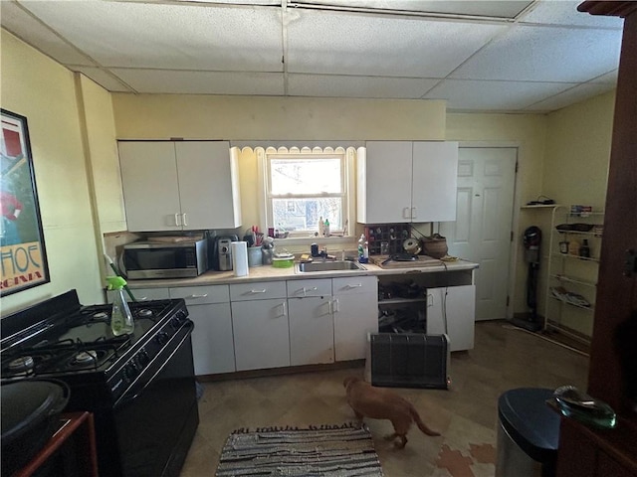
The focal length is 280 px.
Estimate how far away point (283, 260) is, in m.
2.615
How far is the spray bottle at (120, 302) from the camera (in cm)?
143.8
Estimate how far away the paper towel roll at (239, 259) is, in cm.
236.1
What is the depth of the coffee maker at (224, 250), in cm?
251.6
